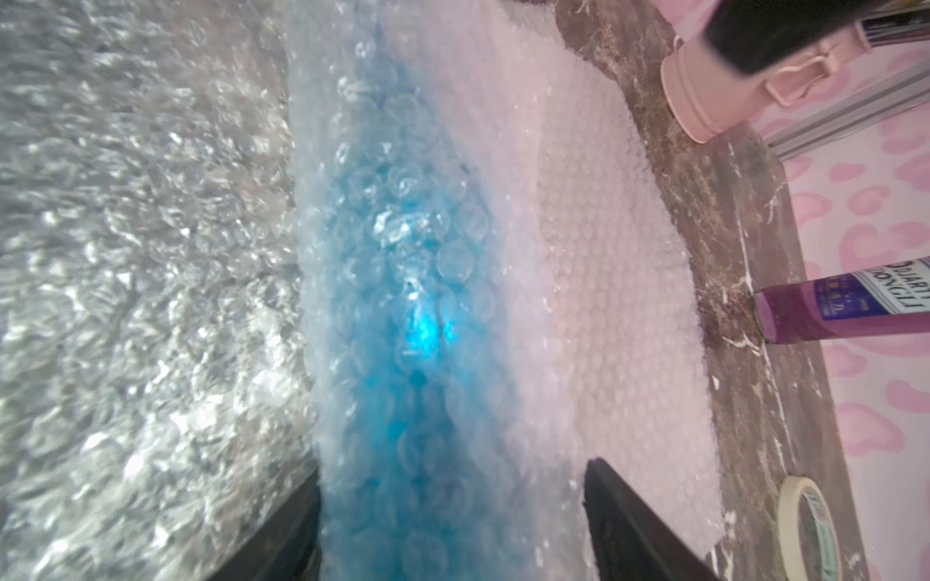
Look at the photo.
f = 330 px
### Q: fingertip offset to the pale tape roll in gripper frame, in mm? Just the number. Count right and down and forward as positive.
[279, 168, 113]

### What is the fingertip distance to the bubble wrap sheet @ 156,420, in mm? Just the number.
85

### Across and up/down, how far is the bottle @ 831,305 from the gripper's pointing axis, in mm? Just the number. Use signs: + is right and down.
[309, 44]

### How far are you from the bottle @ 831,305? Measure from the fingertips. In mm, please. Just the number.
360

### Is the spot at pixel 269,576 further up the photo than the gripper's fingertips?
no

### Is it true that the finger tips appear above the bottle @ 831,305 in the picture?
no

